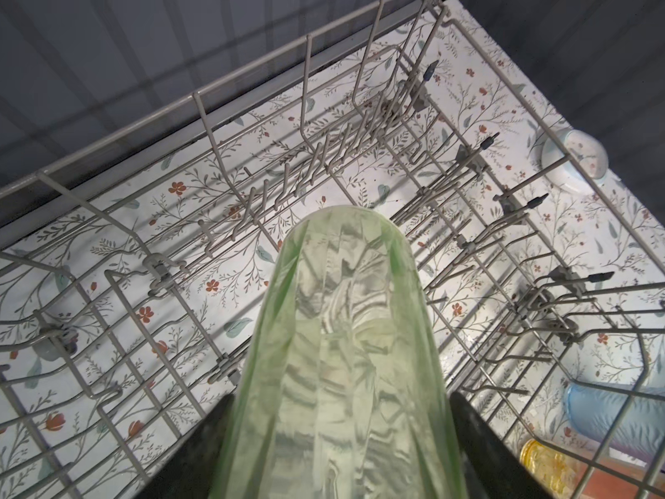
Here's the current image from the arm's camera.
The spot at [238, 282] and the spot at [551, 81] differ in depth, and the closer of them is the spot at [238, 282].
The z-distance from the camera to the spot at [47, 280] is 314 mm.
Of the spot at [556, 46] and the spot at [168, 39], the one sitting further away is the spot at [556, 46].
